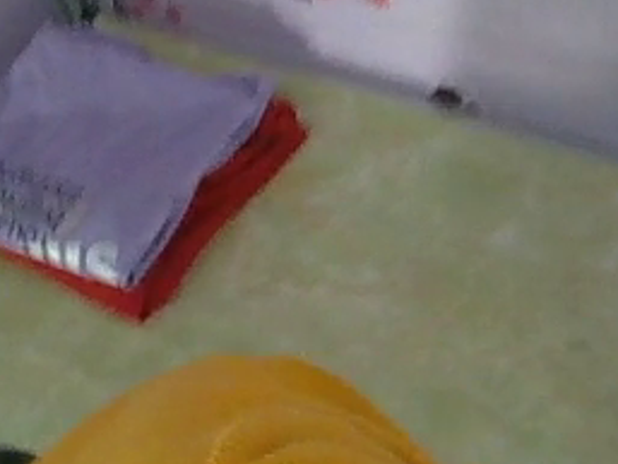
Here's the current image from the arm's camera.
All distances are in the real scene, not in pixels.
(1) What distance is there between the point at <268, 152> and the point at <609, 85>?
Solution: Looks like 24.6 centimeters.
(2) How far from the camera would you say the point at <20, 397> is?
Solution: Somewhere near 63.5 centimeters.
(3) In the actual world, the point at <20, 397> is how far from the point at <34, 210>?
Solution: They're about 13.3 centimeters apart.
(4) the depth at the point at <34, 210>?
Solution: 66.6 centimeters or so.
